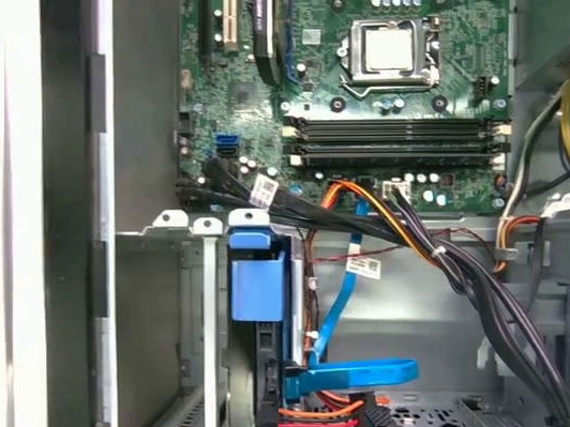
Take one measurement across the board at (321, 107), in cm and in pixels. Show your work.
Physical span ≈ 24.5 cm
Opposite edges: (179, 107), (507, 107)
Span in pixels = 507 - 179 = 328 px
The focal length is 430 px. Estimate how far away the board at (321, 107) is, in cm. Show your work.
Distance = focal length × physical span / span in pixels = 430 × 24.5 / 328 = 32.1 cm
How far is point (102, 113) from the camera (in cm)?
17.4
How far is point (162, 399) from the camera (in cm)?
28.8
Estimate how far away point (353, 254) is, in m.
0.280
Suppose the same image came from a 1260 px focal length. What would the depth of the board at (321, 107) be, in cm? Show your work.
Distance = focal length × physical span / span in pixels = 1260 × 24.5 / 328 = 94.1 cm
